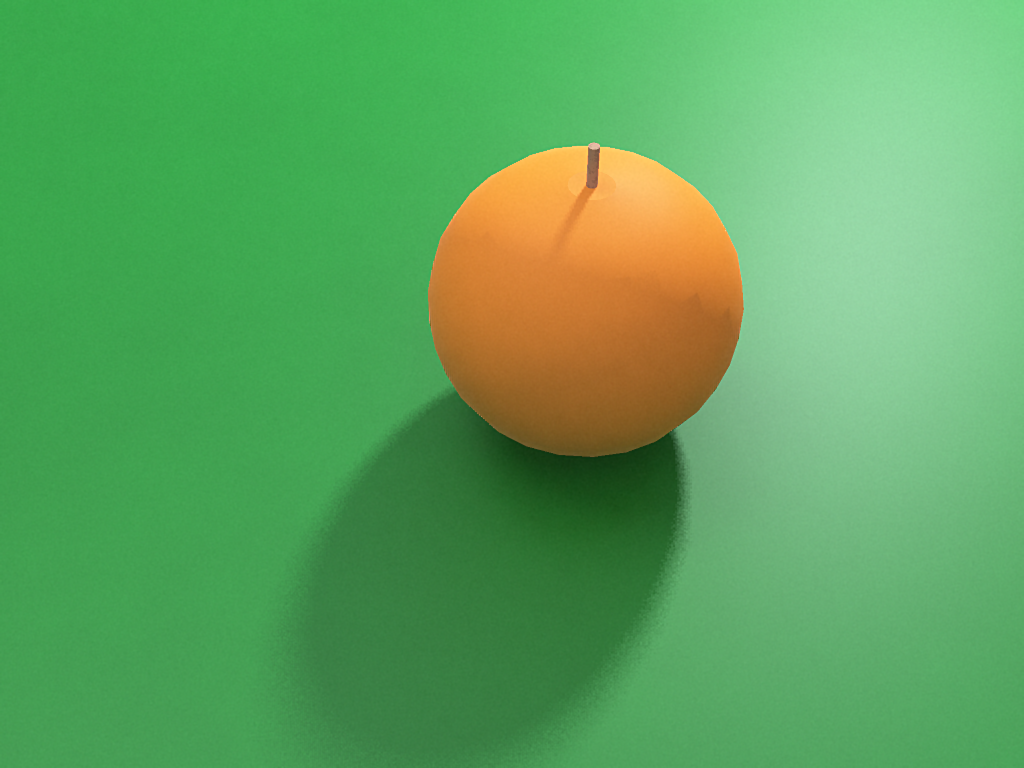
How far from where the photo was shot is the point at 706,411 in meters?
0.343

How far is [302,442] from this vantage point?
0.334m

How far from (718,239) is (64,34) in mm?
269

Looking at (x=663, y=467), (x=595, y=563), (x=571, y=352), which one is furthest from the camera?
(x=663, y=467)

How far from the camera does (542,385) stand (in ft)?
0.959

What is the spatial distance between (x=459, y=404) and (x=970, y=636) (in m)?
0.131

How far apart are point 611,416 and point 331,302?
10.6 centimetres

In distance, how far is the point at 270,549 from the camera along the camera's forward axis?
311 mm

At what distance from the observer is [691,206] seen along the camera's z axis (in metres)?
0.301

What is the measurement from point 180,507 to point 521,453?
0.081m

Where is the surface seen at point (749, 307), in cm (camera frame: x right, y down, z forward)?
(6.4, -2.1, 37.0)

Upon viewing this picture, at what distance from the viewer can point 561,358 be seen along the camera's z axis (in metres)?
0.288

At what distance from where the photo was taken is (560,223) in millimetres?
290

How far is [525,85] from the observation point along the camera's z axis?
0.445m

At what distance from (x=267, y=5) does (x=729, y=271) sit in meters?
0.245

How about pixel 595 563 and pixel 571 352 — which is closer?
pixel 571 352

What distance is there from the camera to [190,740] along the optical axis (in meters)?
0.277

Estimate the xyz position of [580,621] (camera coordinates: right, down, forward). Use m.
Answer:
(0.015, 0.051, 0.298)

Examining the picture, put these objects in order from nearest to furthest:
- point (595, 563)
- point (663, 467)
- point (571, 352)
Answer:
point (571, 352) < point (595, 563) < point (663, 467)

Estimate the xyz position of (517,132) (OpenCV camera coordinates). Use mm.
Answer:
(2, -78, 427)

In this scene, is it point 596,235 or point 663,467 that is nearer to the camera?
point 596,235

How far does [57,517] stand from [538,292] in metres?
0.125
